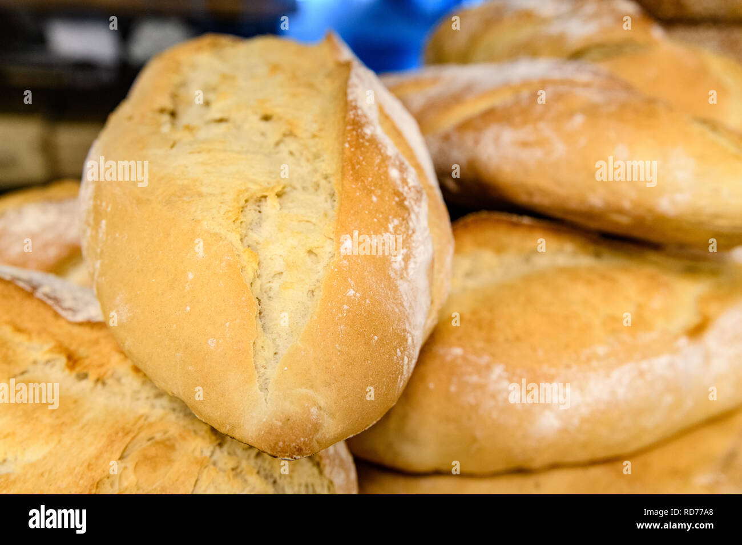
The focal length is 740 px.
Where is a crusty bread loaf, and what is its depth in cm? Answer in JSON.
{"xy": [267, 237], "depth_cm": 36.4}
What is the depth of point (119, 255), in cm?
36.9
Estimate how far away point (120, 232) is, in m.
0.373
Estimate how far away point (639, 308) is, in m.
0.485
